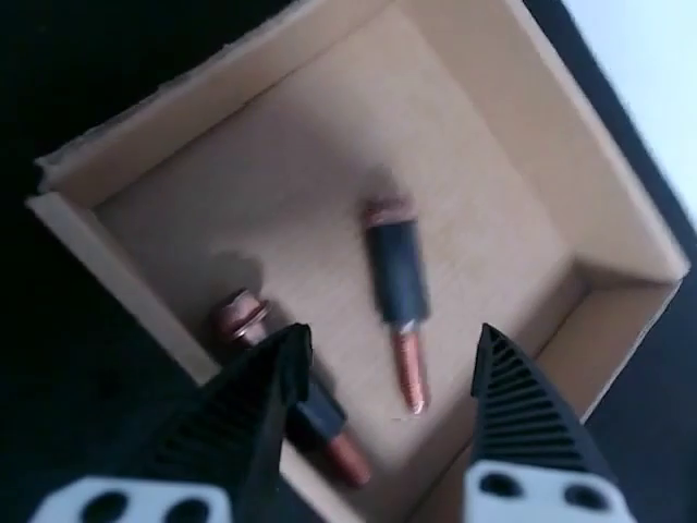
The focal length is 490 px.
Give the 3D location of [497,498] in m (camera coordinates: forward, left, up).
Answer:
(0.075, -0.023, -0.037)

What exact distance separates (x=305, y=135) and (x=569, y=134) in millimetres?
104

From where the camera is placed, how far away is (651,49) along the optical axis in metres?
0.235

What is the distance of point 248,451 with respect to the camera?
0.088 meters

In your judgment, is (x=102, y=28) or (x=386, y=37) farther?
(x=386, y=37)

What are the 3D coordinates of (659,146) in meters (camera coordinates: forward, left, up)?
(0.260, -0.166, 0.056)

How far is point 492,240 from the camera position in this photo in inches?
8.57

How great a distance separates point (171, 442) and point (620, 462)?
215 millimetres

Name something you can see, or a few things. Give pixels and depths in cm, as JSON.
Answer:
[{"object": "cardboard box", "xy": [218, 98], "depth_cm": 16.5}]

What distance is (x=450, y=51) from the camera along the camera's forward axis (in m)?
0.212

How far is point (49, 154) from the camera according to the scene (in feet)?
0.525

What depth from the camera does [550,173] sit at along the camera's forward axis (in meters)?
0.216

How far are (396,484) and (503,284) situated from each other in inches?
3.70

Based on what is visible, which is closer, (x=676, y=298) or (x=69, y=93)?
(x=69, y=93)

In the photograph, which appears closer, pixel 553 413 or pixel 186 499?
pixel 186 499

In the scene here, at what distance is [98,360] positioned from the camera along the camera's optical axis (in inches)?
6.23

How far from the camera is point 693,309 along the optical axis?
0.249 m

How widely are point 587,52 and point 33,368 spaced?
27.9 centimetres
